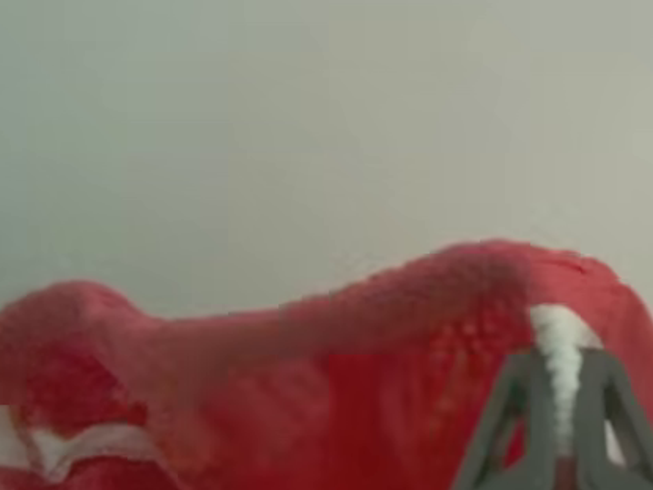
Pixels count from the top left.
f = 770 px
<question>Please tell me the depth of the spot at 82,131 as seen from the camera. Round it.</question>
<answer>Its depth is about 14 inches.</answer>
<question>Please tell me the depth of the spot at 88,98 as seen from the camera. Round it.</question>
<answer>Its depth is about 13 inches.</answer>
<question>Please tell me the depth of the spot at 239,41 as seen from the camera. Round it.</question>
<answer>Its depth is about 13 inches.</answer>
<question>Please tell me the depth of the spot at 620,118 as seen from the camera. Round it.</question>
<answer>Its depth is about 14 inches.</answer>
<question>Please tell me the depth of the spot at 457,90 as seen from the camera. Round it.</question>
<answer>Its depth is about 13 inches.</answer>
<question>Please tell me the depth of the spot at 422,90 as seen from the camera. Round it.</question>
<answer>Its depth is about 13 inches.</answer>
